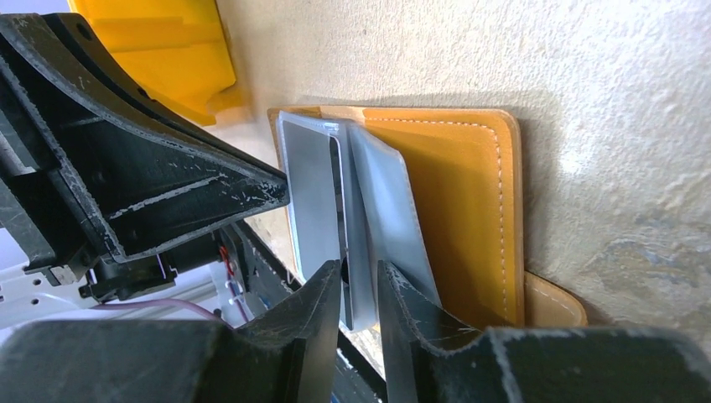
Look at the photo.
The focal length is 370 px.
[request] checking depth order, the spot at x=12, y=210 or the spot at x=261, y=300 nearer the camera?
[reply] The spot at x=12, y=210
[request] If I'm looking through this camera, how far away is the spot at x=471, y=311, in inches?
[reply] 4.4 inches
[request] What's the camera's distance to the spot at x=632, y=35, in inches?
[reply] 2.4 inches
